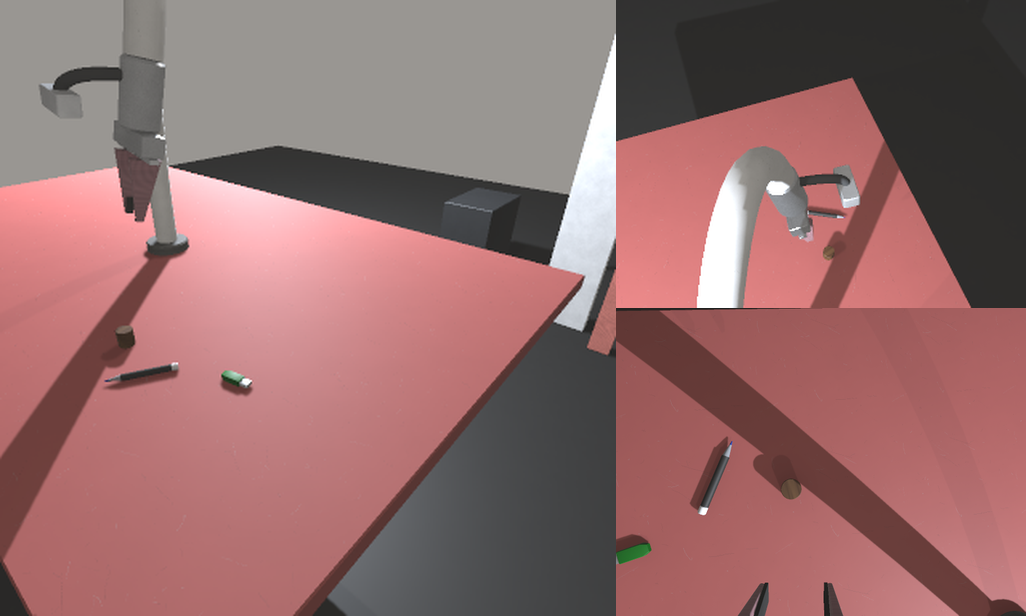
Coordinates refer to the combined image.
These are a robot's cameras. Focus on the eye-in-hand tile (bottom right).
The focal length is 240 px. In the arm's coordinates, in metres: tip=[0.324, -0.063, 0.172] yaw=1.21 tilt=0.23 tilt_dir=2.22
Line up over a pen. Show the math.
Pen: at (715, 481)
Going straight down, the gripper lands at: (789, 524)
Offset right in the picture ≈ -0.089 m
Offset up in the picture ≈ 0.055 m
Picture right, in the arm's axes = (cos(yaw), sin(yaw)) = (cos(1.21), sin(1.21)) = (0.353, 0.936)
Picture up, in the arm's axes = (-sin(yaw), cos(yaw)) = (-0.936, 0.353)
Move = offset right × picture right + offset up × picture up = -0.089 × (0.353, 0.936) + 0.055 × (-0.936, 0.353) = (-0.083, -0.064) m
Goal = tip + move = (0.324, -0.063) + (-0.083, -0.064) = (0.241, -0.127) m
Distance to move = √((-0.083)² + (-0.064)²) = 0.105 m
Already lined up (within 0.02 m)? 0.105 ≥ 0.02, so no
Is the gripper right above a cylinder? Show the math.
Cylinder: at (791, 488)
Going straight down, the gripper lands at: (789, 524)
Offset right in the picture ≈ 0.002 m
Offset up in the picture ≈ 0.047 m
Picture right, in the arm's axes = (cos(yaw), sin(yaw)) = (cos(1.21), sin(1.21)) = (0.353, 0.936)
Picture up, in the arm's axes = (-sin(yaw), cos(yaw)) = (-0.936, 0.353)
Move = offset right × picture right + offset up × picture up = 0.002 × (0.353, 0.936) + 0.047 × (-0.936, 0.353) = (-0.043, 0.018) m
Goal = tip + move = (0.324, -0.063) + (-0.043, 0.018) = (0.281, -0.045) m
Distance to move = √((-0.043)² + 0.018²) = 0.047 m
Lined up (within 0.02 m)? 0.047 ≥ 0.02, so no
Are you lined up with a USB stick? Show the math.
USB stick: at (632, 552)
Going straight down, the gripper lands at: (789, 524)
Offset right in the picture ≈ -0.175 m
Offset up in the picture ≈ -0.026 m
Picture right, in the arm's axes = (cos(yaw), sin(yaw)) = (cos(1.21), sin(1.21)) = (0.353, 0.936)
Picture up, in the arm's axes = (-sin(yaw), cos(yaw)) = (-0.936, 0.353)
Move = offset right × picture right + offset up × picture up = -0.175 × (0.353, 0.936) + (-0.026) × (-0.936, 0.353) = (-0.037, -0.173) m
Goal = tip + move = (0.324, -0.063) + (-0.037, -0.173) = (0.287, -0.236) m
Distance to move = √((-0.037)² + (-0.173)²) = 0.177 m
Lined up (within 0.02 m)? 0.177 ≥ 0.02, so no
